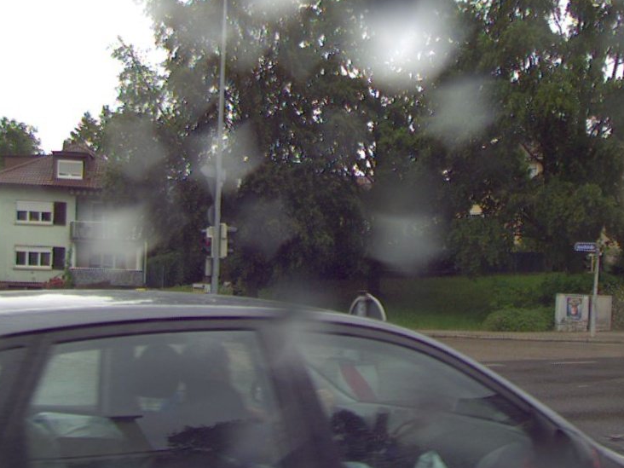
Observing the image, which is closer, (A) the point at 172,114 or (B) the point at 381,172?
(A) the point at 172,114

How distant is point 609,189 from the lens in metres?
34.7

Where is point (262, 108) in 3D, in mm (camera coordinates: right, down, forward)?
(-2227, -5140, 36421)

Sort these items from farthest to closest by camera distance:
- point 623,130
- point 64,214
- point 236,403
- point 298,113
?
point 64,214 → point 298,113 → point 623,130 → point 236,403

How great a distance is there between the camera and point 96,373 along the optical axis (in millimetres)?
3136

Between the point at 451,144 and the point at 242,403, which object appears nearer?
the point at 242,403

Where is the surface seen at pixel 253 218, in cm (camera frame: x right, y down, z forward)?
(-254, -62, 3568)

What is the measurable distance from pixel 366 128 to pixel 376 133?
122 centimetres

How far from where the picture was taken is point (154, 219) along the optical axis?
3531 cm

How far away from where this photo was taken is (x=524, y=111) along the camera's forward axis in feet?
111

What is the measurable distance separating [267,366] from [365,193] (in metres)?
38.6

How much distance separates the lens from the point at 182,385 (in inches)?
112

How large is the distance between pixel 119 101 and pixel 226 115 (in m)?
5.33

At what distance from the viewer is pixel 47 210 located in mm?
52380

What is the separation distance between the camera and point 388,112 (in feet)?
132

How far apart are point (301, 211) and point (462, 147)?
723cm

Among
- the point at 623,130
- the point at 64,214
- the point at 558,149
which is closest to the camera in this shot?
the point at 623,130

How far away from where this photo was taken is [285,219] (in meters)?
35.7

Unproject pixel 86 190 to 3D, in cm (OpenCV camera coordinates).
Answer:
(-1461, -265, 5367)

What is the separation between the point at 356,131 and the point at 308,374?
37876mm

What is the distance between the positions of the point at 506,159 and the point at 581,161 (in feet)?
21.2

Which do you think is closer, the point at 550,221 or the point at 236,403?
the point at 236,403

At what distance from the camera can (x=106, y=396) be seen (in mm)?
3277
